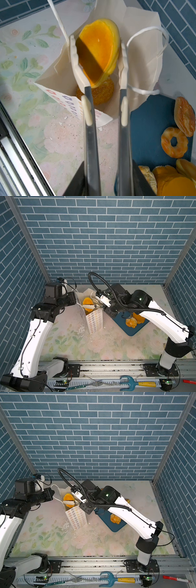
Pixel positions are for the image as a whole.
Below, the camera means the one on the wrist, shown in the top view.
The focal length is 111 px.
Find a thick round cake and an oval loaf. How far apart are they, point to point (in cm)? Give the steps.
Thick round cake: at (98, 49), depth ≈ 13.2 cm
Oval loaf: at (184, 117), depth ≈ 40.8 cm
Difference in the image plane ≈ 31.7 cm
Depth difference = 40.8 - 13.2 = 27.6 cm
Total distance = √(difference in the image plane² + depth difference²) = √(31.7² + 27.6²) = 42.0 cm
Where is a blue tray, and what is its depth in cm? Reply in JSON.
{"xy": [148, 135], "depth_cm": 42.6}
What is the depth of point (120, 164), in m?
0.071
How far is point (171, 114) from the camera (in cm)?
46.3
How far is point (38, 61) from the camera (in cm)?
42.1
